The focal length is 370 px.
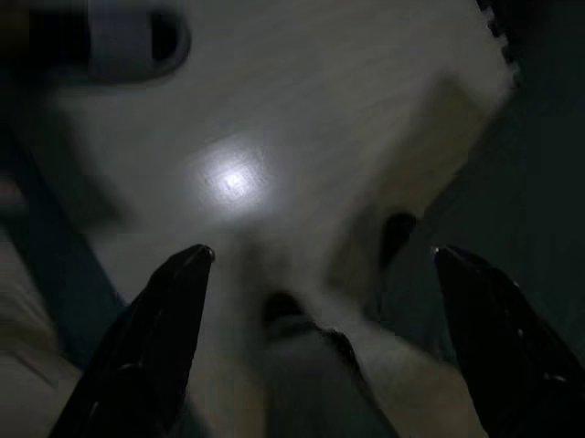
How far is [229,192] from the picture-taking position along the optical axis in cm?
65.9

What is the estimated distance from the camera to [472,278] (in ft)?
0.298

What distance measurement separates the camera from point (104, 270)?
62.9cm

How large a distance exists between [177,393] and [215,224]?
1.911 ft

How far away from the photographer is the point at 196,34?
64.2 centimetres

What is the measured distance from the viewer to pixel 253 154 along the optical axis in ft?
2.173

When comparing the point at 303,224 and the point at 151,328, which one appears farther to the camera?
the point at 303,224

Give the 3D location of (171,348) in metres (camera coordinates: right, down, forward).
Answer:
(-0.027, 0.028, 0.081)

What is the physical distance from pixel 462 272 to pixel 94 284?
588 millimetres

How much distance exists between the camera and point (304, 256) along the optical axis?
675 mm

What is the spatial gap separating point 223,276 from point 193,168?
0.196m

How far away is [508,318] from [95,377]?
0.262 ft

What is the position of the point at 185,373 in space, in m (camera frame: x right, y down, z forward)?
(-0.027, 0.038, 0.090)

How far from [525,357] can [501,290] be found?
0.055 ft

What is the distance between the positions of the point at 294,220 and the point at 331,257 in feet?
0.314

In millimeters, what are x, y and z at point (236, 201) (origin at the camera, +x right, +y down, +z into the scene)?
(-105, -30, 660)

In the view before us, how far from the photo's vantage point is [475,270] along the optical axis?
0.090 metres

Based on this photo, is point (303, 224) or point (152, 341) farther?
point (303, 224)

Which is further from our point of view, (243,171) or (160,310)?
(243,171)

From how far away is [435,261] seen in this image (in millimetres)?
113

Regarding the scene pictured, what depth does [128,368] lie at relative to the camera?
0.066 meters
